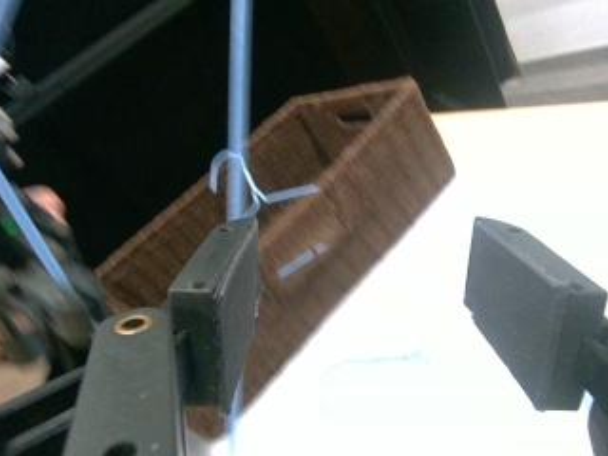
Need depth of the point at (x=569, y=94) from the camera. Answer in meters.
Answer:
1.516 m.
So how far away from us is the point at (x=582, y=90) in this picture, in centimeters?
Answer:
148.8 cm.
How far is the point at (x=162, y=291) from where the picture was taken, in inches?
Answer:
22.7 in.
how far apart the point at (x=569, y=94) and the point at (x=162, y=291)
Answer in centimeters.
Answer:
164.3 cm.
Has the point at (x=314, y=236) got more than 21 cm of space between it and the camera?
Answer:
Yep.
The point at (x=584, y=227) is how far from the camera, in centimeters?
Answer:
30.8 cm.
